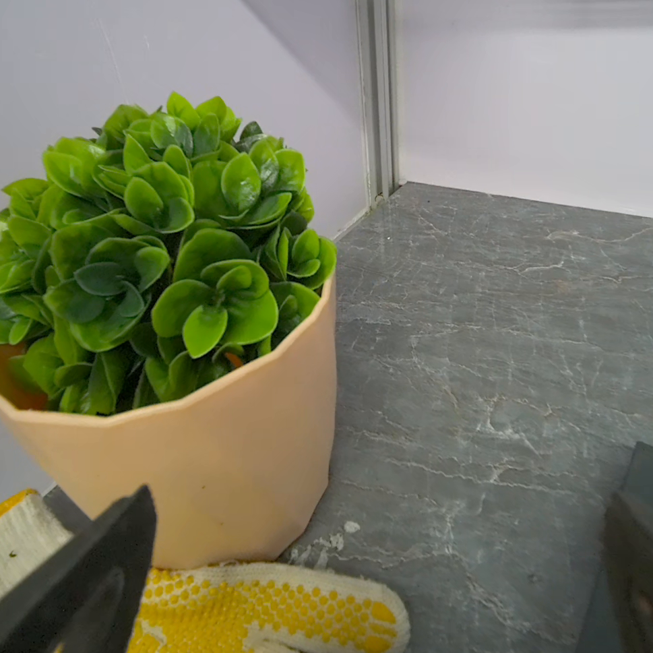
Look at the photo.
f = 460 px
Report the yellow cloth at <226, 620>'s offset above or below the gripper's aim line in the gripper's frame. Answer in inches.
The gripper should go 4.8 in down.
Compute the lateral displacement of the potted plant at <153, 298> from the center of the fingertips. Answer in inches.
2.8 in left, approximately.
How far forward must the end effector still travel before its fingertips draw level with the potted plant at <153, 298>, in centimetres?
7.6 cm.
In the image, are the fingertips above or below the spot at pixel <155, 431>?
In the image, the fingertips are below the spot at pixel <155, 431>.
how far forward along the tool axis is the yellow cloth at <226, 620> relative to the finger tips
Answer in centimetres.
4.7 cm forward.
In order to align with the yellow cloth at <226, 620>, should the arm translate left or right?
Left for the yellow cloth at <226, 620>.
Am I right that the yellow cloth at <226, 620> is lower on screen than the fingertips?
Yes.
